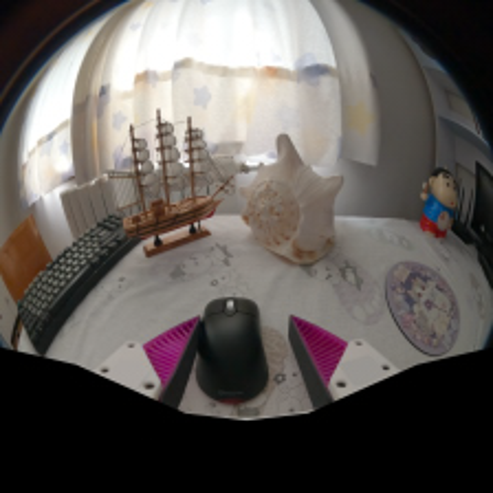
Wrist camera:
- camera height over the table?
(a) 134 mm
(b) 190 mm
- b
